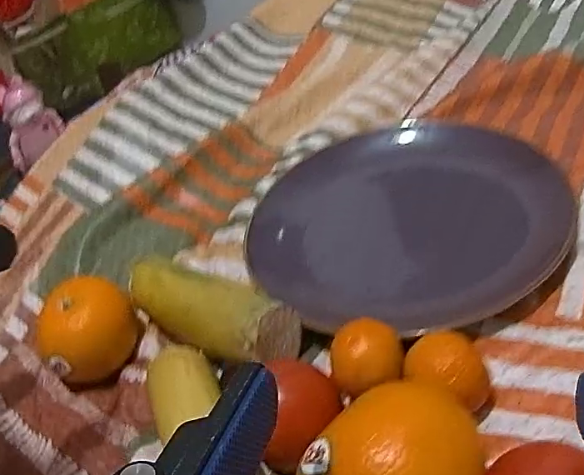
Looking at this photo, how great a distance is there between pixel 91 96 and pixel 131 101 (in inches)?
45.11

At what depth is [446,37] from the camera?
17.55 inches

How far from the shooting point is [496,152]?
0.315 meters

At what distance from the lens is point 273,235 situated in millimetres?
313

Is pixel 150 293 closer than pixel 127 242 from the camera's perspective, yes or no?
Yes

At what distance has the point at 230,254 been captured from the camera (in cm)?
31.9

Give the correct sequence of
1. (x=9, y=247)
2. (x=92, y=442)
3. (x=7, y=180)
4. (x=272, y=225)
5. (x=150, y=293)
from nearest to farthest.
(x=9, y=247) → (x=92, y=442) → (x=150, y=293) → (x=272, y=225) → (x=7, y=180)

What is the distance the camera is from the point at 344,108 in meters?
0.398

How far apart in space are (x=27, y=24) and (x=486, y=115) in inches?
62.00

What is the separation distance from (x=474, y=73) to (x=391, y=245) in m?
0.223

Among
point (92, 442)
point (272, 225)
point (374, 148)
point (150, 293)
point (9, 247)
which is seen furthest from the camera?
point (374, 148)

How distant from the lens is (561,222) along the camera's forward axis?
245 millimetres

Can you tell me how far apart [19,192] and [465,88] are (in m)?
0.424

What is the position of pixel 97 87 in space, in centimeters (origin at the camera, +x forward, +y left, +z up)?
(144.7, 61.0, 44.3)

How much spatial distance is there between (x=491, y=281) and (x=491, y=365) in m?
0.047

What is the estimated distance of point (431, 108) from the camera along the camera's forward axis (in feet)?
1.281

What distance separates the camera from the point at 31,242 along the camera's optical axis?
41.9 cm

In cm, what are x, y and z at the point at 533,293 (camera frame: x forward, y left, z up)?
(22.9, -11.6, -2.8)

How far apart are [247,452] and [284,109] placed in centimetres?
38.8

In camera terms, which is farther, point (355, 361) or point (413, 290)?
point (413, 290)

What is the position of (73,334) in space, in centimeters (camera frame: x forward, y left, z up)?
(25.9, 12.1, -5.0)

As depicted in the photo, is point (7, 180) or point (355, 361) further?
point (7, 180)

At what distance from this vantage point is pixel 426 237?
0.939 ft
